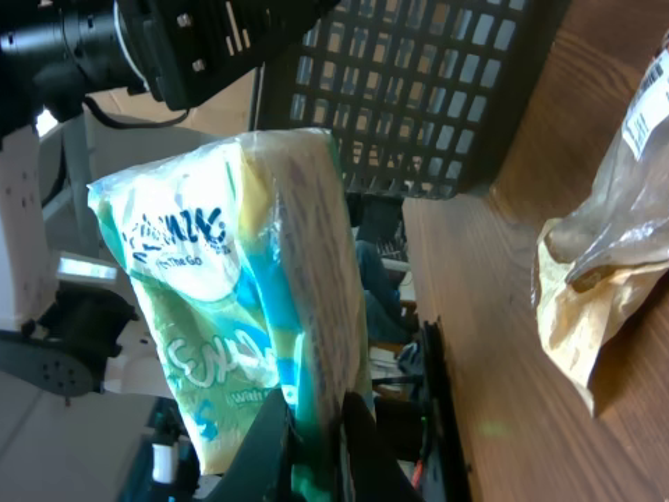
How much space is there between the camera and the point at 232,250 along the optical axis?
0.274 ft

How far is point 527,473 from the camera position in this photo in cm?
34.7

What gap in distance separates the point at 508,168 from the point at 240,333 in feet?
1.506

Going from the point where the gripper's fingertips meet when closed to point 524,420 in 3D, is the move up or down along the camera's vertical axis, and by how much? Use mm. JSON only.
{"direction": "down", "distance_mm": 102}

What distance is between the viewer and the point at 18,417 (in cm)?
343.6

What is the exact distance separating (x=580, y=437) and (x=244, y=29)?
0.321 metres

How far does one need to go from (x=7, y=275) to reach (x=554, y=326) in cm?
40.8

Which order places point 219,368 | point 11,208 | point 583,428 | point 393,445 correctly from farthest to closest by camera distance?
point 393,445 > point 11,208 > point 583,428 > point 219,368

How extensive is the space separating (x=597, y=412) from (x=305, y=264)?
0.286 m

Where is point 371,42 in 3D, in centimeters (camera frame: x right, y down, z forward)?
(3.5, -19.7, 42.5)

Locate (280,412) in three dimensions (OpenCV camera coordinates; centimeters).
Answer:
(-1.0, 2.9, 8.1)

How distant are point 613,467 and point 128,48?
0.376 meters

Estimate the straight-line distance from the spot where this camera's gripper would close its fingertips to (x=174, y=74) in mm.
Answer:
193

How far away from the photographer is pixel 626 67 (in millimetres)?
328

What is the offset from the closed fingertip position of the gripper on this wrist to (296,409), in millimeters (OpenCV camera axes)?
(-6, -4, -9)

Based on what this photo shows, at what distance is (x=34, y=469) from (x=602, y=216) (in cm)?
434.0

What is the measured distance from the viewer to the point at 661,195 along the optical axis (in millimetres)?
205

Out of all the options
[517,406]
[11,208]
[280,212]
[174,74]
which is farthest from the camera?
[517,406]

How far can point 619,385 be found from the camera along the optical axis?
27.6cm

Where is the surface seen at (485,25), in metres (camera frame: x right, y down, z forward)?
(0.143, -0.212, 0.425)

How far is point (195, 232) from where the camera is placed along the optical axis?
0.085 metres

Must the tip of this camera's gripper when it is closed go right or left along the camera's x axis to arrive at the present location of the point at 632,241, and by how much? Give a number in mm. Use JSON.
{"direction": "right", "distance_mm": 142}

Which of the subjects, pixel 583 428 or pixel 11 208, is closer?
pixel 583 428

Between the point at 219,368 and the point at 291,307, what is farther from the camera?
the point at 219,368

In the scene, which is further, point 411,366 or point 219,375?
point 411,366

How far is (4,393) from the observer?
3326 millimetres

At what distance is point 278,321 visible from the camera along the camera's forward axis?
0.083 metres
